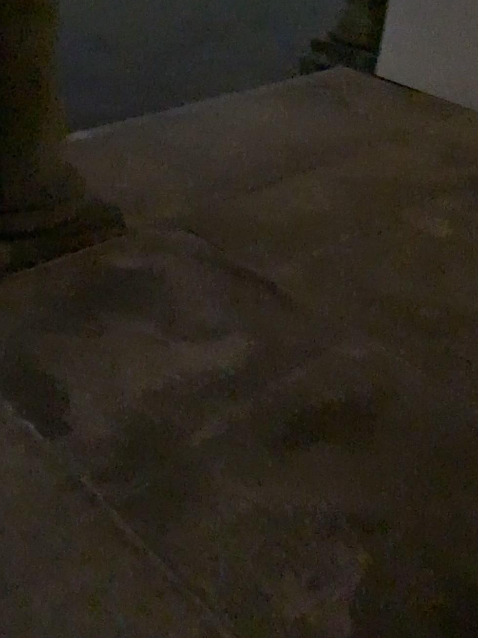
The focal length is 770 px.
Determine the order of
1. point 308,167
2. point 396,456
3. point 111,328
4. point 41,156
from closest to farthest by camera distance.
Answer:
point 396,456, point 111,328, point 41,156, point 308,167

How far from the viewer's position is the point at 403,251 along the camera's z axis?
114 inches

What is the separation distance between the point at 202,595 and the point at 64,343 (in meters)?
0.94

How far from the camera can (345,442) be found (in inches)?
80.7

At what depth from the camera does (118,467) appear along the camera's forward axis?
6.27ft

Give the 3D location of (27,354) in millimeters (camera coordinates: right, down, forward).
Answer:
(-610, 100, 2247)

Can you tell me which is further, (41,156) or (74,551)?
(41,156)

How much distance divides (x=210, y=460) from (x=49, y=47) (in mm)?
1395

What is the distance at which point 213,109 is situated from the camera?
4.02 m

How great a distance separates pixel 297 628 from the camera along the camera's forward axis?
1.58 metres

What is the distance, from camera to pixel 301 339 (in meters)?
2.40

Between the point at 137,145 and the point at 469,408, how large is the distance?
2.08 metres

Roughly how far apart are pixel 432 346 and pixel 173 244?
39.5 inches

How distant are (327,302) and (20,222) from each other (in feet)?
3.47

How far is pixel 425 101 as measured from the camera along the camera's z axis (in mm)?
4304

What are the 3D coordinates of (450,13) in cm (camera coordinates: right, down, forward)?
(114, -164, 408)

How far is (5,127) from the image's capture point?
243cm

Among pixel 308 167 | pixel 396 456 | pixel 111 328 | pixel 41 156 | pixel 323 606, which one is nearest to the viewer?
pixel 323 606

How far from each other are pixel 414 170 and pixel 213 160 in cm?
92

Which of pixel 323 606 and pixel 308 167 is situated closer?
pixel 323 606

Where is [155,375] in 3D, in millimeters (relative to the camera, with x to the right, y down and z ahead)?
(-237, 161, 2206)

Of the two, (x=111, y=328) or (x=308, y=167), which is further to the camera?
(x=308, y=167)

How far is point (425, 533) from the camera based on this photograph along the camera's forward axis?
1814mm
